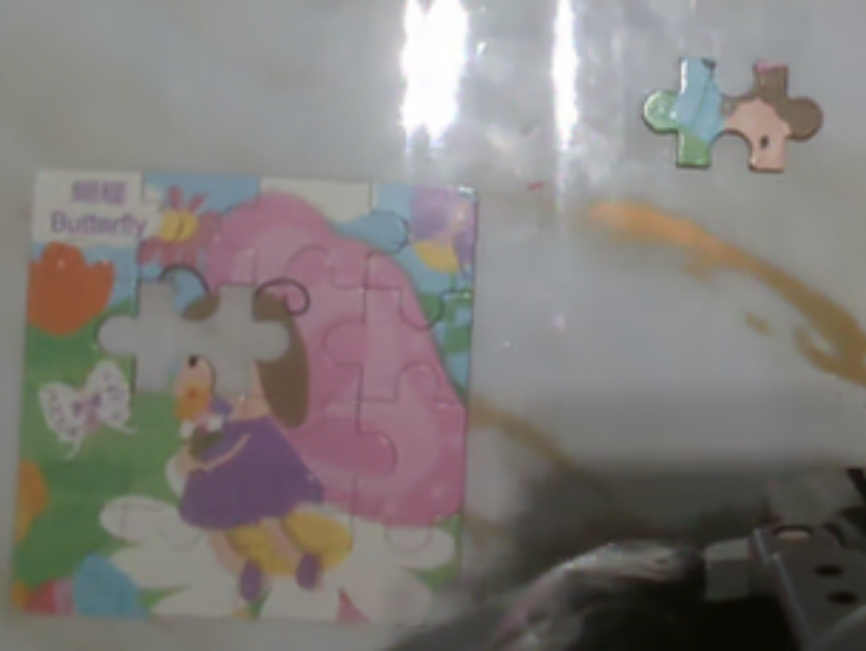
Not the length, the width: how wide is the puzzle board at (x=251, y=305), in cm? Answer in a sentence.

The puzzle board at (x=251, y=305) has a width of 12.0 cm.

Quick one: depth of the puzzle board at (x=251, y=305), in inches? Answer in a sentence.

Seen from the camera, the puzzle board at (x=251, y=305) lies at a depth of 14.1 in.

